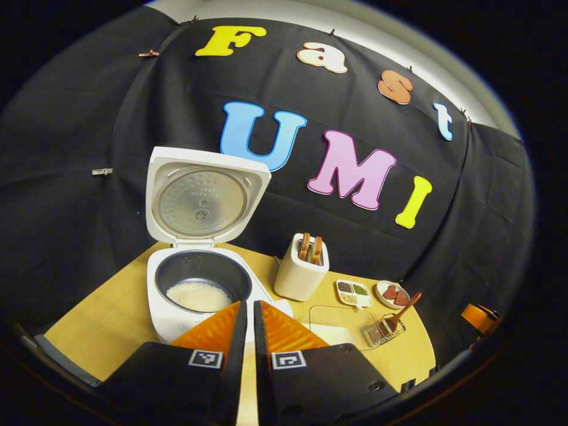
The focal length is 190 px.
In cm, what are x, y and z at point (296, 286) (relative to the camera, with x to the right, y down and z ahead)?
(4.3, 24.5, 52.1)

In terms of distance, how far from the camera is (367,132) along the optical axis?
649 mm

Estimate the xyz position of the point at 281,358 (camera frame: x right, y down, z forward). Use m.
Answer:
(0.003, 0.078, 0.065)

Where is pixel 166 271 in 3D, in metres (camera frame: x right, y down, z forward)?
(-0.245, 0.144, 0.327)

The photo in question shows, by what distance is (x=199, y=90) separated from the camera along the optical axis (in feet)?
1.858

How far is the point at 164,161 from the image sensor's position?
0.264m

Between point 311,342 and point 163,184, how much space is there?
1.175ft

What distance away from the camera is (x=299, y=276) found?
19.77 inches

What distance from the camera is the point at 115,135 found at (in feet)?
1.651

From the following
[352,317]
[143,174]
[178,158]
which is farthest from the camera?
[143,174]

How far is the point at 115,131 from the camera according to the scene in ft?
1.625

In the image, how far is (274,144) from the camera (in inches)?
26.72

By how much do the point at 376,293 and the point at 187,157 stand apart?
0.848 metres

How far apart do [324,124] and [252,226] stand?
55.1 cm

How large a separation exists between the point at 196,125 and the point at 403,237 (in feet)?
3.708

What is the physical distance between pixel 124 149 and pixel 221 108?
47.2 centimetres

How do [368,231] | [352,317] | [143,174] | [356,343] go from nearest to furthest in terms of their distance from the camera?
[356,343], [352,317], [143,174], [368,231]

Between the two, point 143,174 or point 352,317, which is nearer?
point 352,317

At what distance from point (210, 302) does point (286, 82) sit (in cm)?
88.2

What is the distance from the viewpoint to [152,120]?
1.855ft

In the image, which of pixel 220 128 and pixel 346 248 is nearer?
pixel 220 128

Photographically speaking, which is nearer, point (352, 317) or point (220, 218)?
point (220, 218)

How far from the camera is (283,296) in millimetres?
543
